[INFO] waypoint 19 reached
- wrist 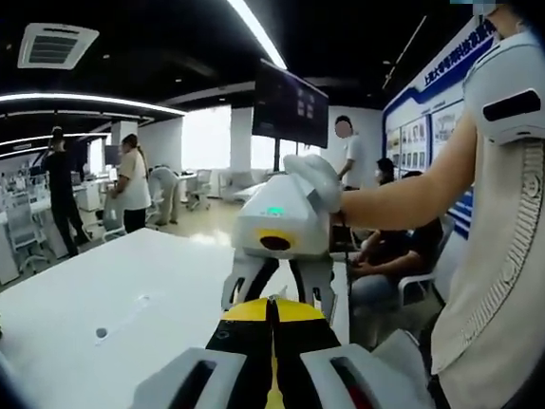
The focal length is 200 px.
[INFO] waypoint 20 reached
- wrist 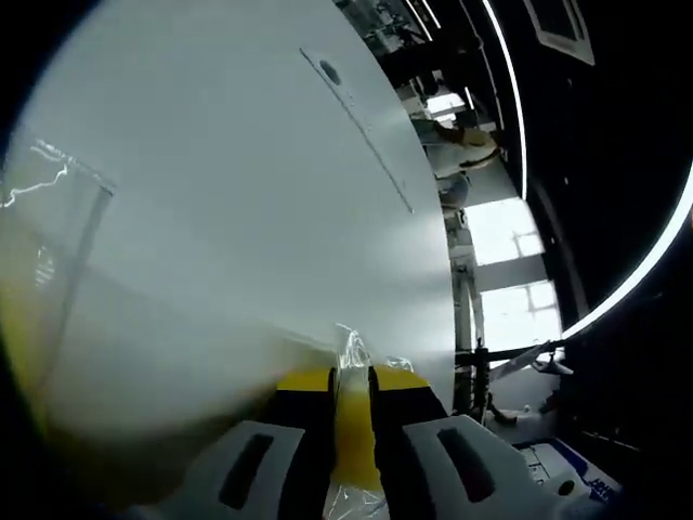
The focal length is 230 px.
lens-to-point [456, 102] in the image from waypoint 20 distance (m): 4.9
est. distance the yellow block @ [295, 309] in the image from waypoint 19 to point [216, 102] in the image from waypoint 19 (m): 5.6
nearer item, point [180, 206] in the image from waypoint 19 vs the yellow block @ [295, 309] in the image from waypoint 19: yellow block @ [295, 309] in the image from waypoint 19
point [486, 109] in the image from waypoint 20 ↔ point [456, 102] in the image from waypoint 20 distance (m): 0.9
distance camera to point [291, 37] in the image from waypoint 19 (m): 2.0
